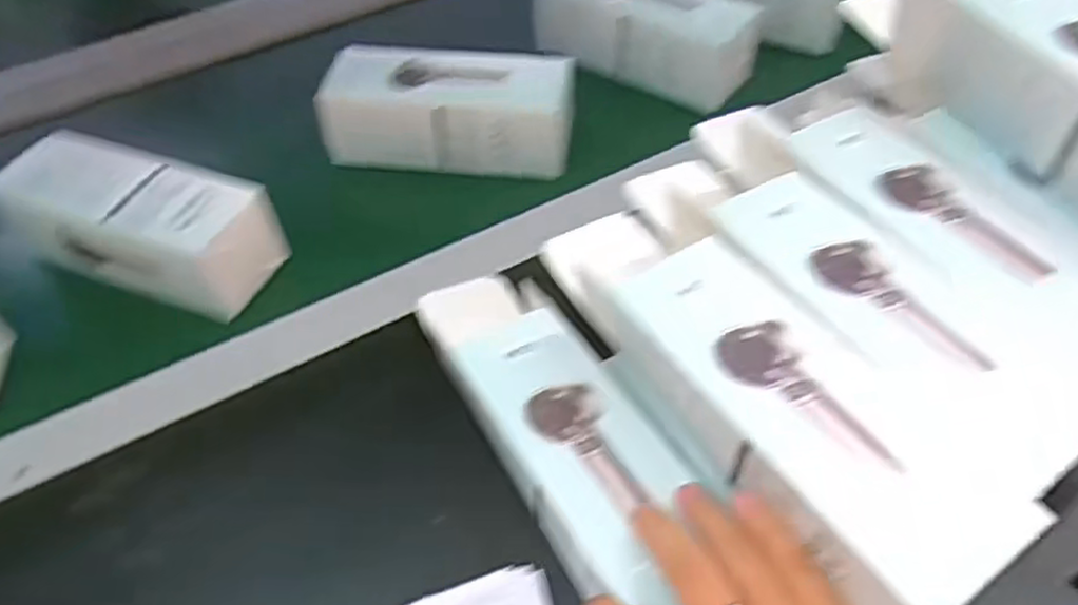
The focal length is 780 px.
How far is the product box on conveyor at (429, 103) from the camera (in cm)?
54.9
